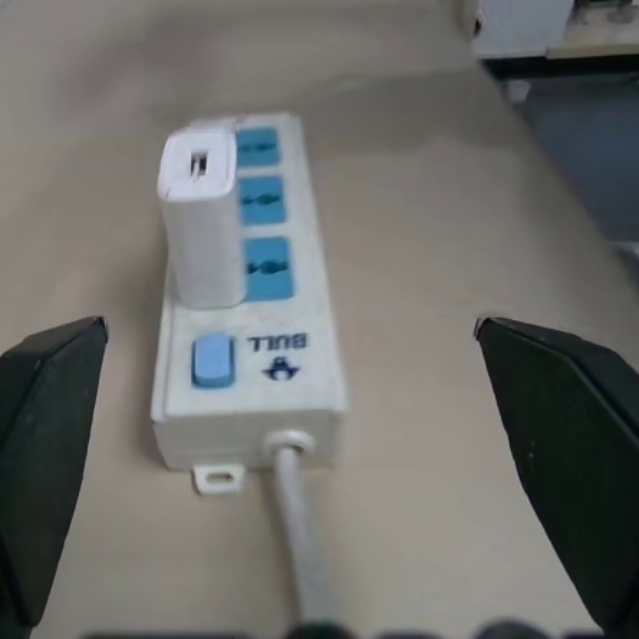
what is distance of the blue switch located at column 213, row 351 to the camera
16.1 cm
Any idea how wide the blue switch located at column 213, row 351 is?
1.1 cm
